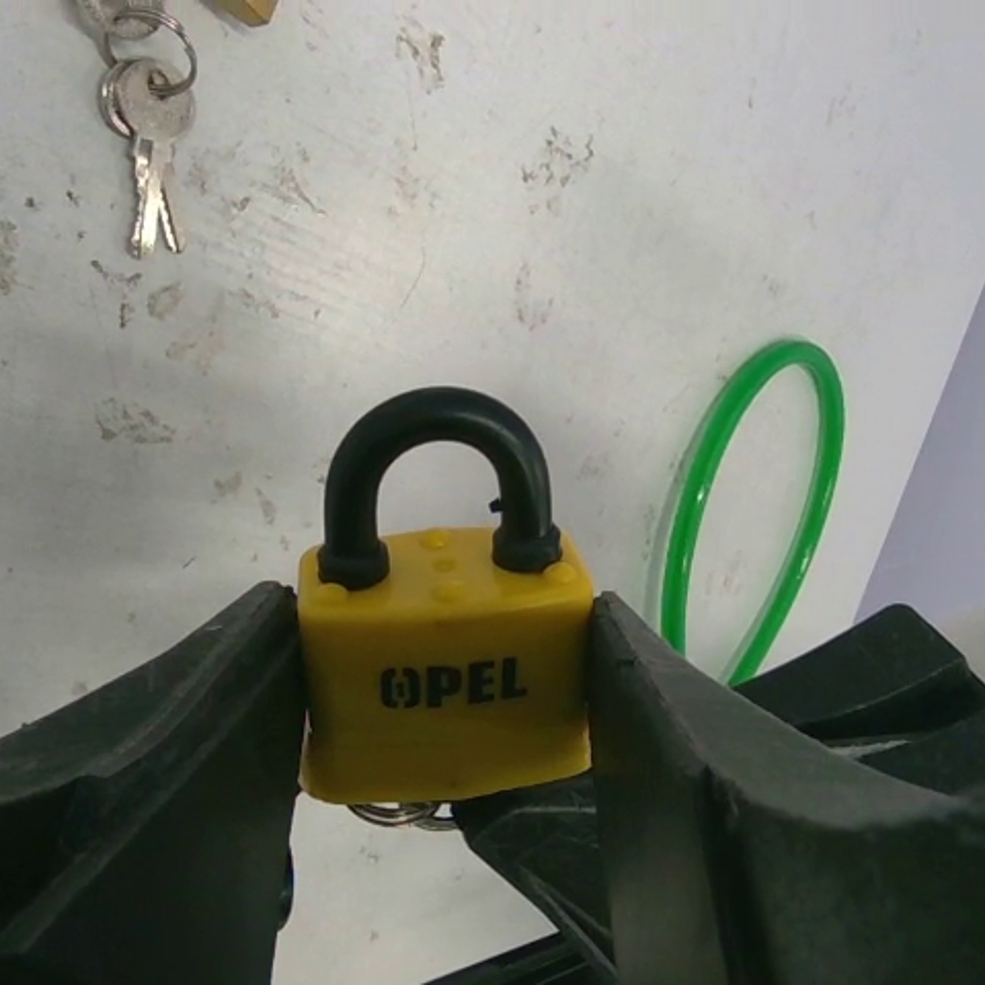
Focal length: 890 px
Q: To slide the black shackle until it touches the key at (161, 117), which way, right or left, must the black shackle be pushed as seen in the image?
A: Left
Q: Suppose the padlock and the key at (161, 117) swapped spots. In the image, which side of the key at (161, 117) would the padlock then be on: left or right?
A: Left
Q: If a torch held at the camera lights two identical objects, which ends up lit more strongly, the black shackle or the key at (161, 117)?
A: The black shackle
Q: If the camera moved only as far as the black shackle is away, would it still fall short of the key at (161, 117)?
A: Yes
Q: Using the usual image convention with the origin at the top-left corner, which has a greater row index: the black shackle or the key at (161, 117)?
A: The black shackle
